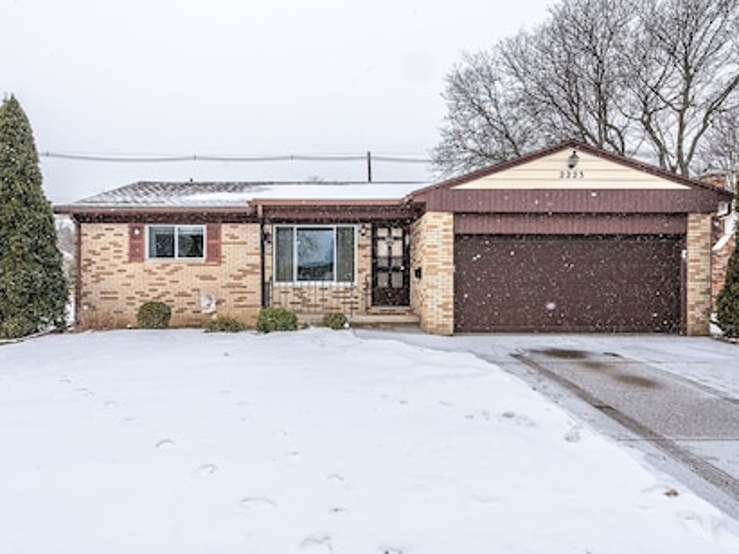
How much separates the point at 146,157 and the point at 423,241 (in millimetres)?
28581

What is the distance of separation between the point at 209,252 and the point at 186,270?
70 cm

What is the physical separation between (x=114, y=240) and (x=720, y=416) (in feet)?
39.0

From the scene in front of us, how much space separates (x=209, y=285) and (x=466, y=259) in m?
5.96

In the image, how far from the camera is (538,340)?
10304mm

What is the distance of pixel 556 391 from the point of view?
6.11m

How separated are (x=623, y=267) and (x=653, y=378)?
5295 millimetres

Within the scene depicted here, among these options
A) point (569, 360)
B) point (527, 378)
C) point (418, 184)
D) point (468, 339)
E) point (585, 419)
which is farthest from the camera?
point (418, 184)

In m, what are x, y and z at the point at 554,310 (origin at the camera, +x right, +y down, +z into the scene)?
(4.03, 0.74, 11.65)

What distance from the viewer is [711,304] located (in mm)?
11381

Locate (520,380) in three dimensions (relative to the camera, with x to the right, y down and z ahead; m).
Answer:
(1.82, 1.26, 6.42)

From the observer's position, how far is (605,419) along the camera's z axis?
502cm

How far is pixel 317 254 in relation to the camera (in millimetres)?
12672

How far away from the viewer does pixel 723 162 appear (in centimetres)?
2376

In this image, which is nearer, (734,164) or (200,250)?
(200,250)

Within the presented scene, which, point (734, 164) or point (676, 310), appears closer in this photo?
point (676, 310)

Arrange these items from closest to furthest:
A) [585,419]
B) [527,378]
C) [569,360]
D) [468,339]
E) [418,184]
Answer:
[585,419] → [527,378] → [569,360] → [468,339] → [418,184]

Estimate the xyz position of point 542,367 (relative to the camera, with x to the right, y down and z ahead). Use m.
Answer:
(2.43, 1.30, 7.53)

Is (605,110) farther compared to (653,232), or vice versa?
(605,110)

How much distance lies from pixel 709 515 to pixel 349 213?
10089mm

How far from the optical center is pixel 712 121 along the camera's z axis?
2157cm

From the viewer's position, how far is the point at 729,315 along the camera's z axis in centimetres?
1052

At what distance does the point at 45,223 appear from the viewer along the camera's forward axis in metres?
11.5
